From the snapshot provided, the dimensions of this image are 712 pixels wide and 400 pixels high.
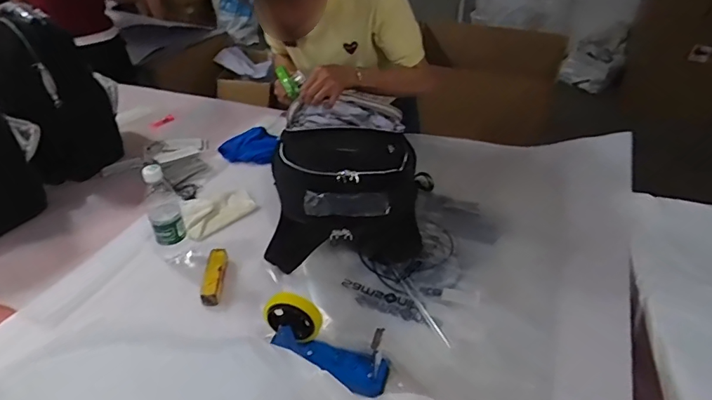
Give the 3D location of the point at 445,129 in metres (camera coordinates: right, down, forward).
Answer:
(0.390, -0.308, 2.093)

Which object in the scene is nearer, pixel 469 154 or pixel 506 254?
pixel 506 254

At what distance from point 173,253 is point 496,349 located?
2.231 feet

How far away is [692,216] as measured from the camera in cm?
125.4

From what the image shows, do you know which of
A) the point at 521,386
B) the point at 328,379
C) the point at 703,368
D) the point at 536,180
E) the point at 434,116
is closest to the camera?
the point at 328,379

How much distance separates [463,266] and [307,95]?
483 millimetres

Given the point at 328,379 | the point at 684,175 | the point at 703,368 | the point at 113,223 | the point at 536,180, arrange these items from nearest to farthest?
the point at 328,379, the point at 703,368, the point at 113,223, the point at 684,175, the point at 536,180

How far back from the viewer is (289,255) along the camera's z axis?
94.3 cm

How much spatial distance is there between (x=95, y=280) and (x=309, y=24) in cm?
68.4

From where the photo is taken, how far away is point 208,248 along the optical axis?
1036 mm

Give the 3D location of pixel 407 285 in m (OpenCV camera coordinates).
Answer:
(0.103, 0.171, 0.961)

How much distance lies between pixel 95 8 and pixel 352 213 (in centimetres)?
169.2

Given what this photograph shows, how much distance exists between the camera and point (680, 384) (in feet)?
2.965

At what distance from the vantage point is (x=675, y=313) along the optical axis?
0.968m

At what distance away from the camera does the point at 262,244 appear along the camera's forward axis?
1.026 metres

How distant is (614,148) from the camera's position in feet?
4.403

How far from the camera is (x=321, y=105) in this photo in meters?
1.012

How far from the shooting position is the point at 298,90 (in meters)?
1.039

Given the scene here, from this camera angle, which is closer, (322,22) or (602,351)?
(602,351)

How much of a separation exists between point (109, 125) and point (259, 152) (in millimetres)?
416

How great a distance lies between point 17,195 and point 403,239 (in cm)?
90.3

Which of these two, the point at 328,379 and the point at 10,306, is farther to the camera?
the point at 10,306

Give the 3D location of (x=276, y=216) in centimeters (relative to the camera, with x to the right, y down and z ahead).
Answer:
(-18.6, 3.8, 110.5)
